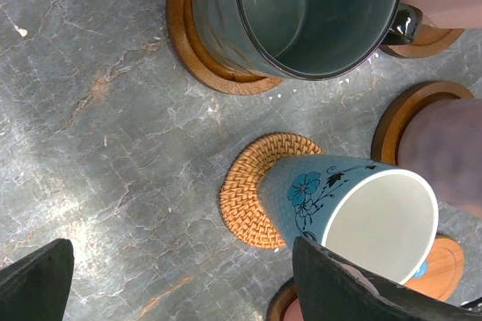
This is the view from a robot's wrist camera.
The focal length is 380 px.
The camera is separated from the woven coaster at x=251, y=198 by 12.1 in.
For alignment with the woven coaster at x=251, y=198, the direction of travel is right.
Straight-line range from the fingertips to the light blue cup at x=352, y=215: 6.0 in.
